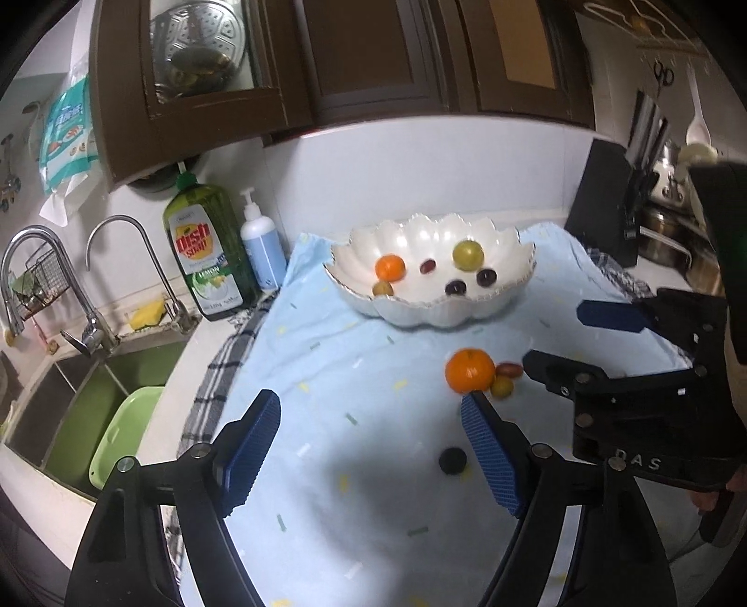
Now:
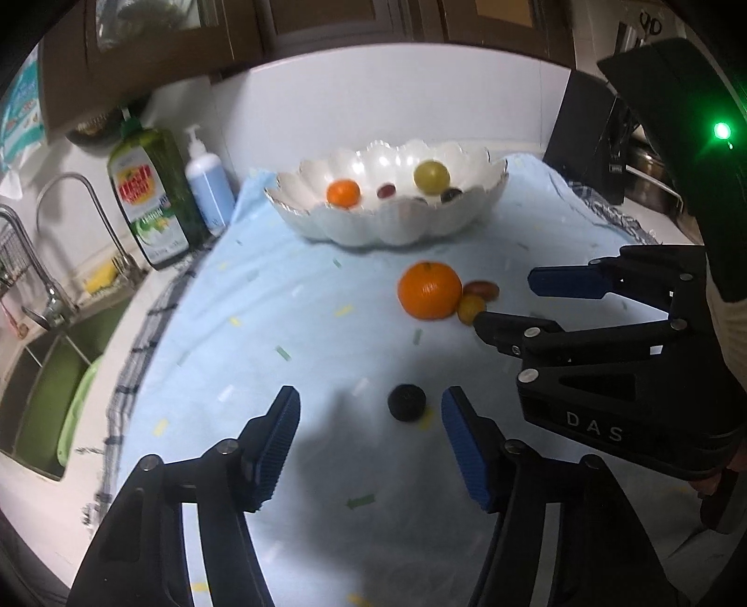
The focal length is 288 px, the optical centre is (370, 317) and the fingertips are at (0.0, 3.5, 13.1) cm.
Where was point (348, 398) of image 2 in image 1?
[407, 456]
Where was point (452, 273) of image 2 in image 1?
[488, 359]
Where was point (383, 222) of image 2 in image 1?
[434, 312]
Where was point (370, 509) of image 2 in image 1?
[424, 537]
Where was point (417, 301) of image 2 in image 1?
[461, 383]
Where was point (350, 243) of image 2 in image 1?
[401, 324]
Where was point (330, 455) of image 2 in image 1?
[396, 499]
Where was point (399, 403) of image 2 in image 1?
[447, 462]
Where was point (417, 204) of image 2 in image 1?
[464, 300]
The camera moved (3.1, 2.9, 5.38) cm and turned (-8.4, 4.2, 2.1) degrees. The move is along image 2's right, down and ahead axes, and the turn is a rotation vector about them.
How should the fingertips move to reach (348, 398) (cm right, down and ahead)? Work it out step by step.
In image 1: (407, 456)
Lens distortion: too large to triangulate
Depth by eye ~ 17.1 cm
Right of the camera ~ -1.3 cm
Down from the camera ~ 5.0 cm
From the fingertips = (right, down, depth) - fingertips = (-1.3, 5.0, 17.1) - (0.0, 3.5, 13.1) = (-1.3, 1.5, 4.0) cm
Is that point where the fingertips would close? no
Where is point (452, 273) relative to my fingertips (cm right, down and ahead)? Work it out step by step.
In image 1: (488, 359)
Lens distortion: too large to triangulate
Depth by eye ~ 19.7 cm
Right of the camera ~ 5.8 cm
Down from the camera ~ -3.1 cm
From the fingertips = (right, down, depth) - fingertips = (5.8, -3.1, 19.7) - (0.0, 3.5, 13.1) = (5.8, -6.6, 6.6) cm
Is that point where the fingertips would close? no
